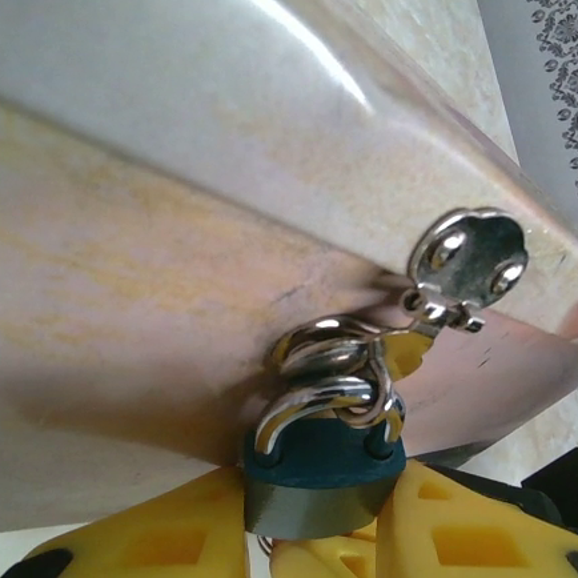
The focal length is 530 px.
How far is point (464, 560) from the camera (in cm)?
7.3
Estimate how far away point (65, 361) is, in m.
0.063
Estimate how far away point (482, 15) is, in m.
0.643
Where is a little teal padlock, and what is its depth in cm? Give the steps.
Position in the image: (325, 480)
Edge pixels: (245, 478), (397, 478)
Apparent size = 397 - 245 = 152 px
Actual size: about 2.4 cm
Distance = focal length * actual size / apparent size = 530 * 2.4 / 152 = 8.4 cm
